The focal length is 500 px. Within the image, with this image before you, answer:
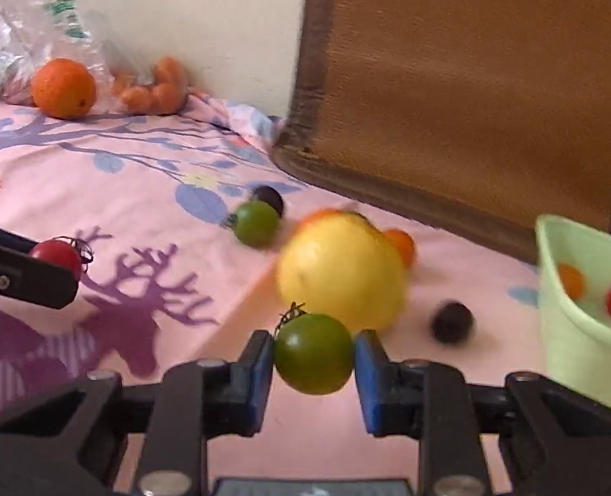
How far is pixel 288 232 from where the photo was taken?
1.106 feet

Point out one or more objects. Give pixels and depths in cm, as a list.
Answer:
- orange (63, 89): 43.1 cm
- large yellow fruit (341, 277): 22.3 cm
- brown mat (484, 64): 42.6 cm
- plastic bag (9, 16): 47.0 cm
- green tomato (313, 353): 13.7 cm

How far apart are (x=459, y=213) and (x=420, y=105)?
119 millimetres

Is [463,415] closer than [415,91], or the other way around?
[463,415]

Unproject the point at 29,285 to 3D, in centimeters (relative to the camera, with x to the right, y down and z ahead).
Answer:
(-10.7, 1.6, 17.3)

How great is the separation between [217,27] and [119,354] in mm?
451

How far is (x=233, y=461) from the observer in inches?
6.73

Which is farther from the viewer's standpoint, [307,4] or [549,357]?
[307,4]

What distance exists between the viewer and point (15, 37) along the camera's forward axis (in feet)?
1.542

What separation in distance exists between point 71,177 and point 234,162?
0.154 metres

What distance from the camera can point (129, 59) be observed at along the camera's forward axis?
52.2cm

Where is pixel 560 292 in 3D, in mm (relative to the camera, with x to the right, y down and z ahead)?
(125, 23, 221)

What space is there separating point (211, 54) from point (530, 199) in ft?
1.286

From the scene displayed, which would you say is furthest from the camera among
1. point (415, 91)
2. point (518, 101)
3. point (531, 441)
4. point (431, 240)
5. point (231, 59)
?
point (231, 59)

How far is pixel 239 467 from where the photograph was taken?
16.9 cm

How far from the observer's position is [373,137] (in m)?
0.495

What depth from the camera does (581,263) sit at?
0.337 metres

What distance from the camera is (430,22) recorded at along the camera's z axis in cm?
43.3
